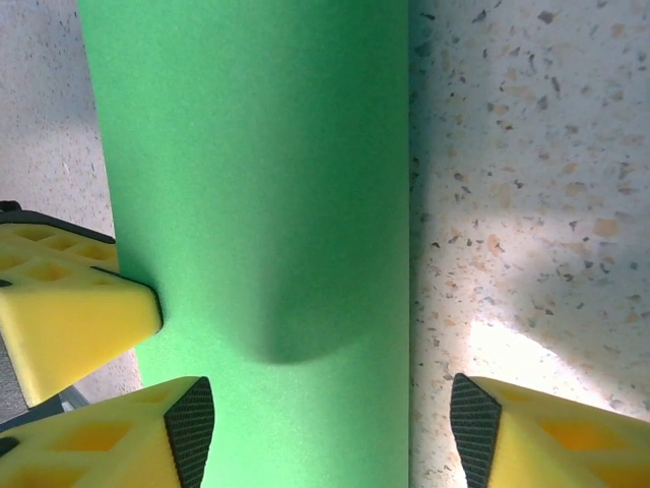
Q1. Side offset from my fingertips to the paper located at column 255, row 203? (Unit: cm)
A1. Roughly 1.8 cm to the left for the paper located at column 255, row 203.

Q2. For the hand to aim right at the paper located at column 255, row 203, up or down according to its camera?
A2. Up, in its own frame.

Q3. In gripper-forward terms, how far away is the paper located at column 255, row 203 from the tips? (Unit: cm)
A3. The paper located at column 255, row 203 is 2.2 cm ahead.

